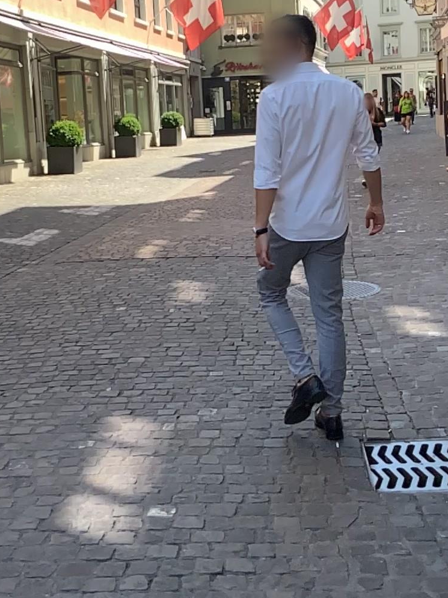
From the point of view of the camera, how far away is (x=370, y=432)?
4.15 m

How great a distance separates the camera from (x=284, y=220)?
3.82 m

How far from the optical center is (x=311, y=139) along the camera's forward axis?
3.76 m

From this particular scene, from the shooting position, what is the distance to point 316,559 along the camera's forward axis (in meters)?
3.00

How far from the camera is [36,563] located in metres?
3.01

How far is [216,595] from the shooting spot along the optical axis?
110 inches

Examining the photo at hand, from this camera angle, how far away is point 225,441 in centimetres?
406
